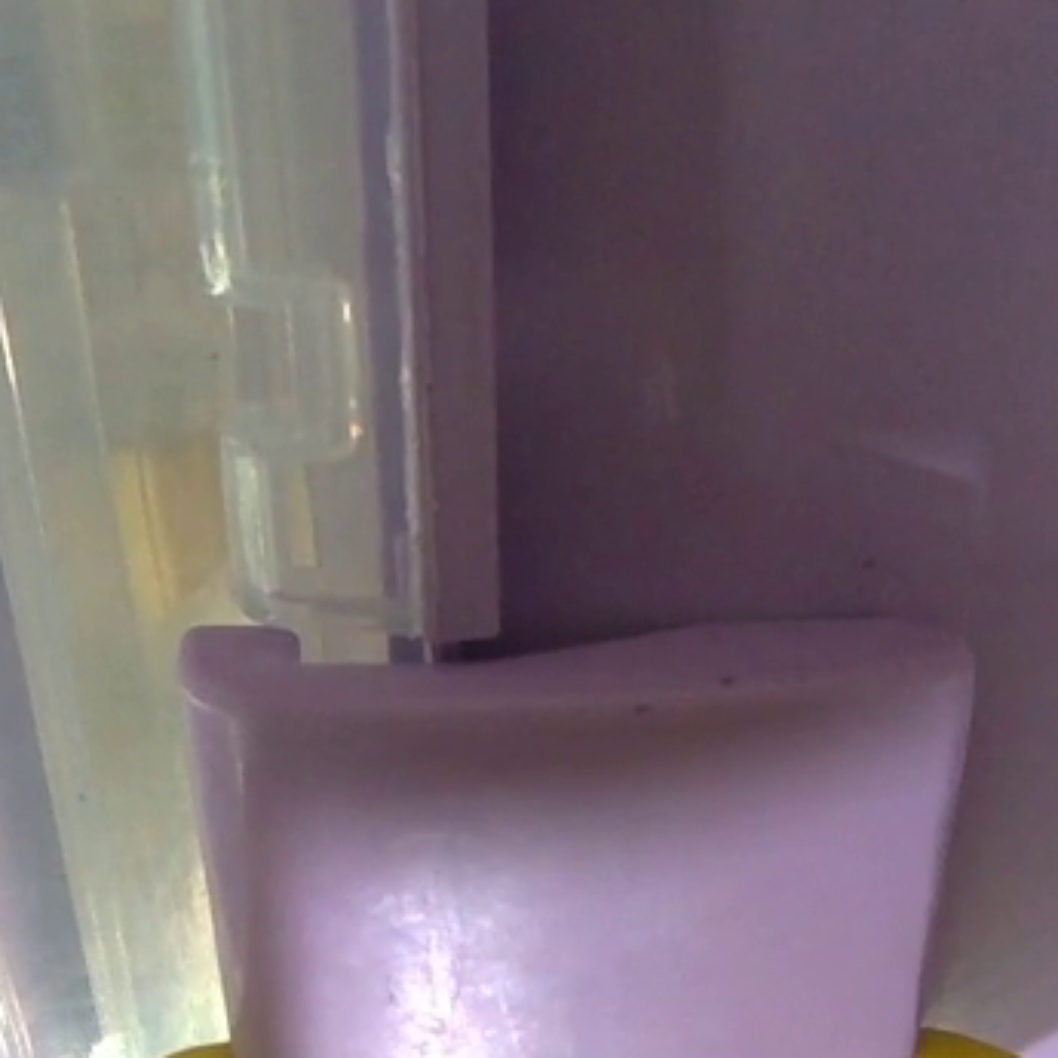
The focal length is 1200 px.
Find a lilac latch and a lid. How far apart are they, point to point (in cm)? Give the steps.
Lilac latch: pixel (581, 933), depth ~ 7.1 cm
Lid: pixel (16, 378), depth ~ 7.8 cm
Offset in the image plane ~ 5.1 cm
Depth offset = 7.8 - 7.1 = 0.7 cm
Straight-line distance = sqrt(offset in the image plane**2 + depth offset**2) = sqrt(5.1**2 + 0.7**2) = 5.1 cm
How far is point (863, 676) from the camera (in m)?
0.07
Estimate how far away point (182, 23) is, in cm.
6.5
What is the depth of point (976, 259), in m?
0.07
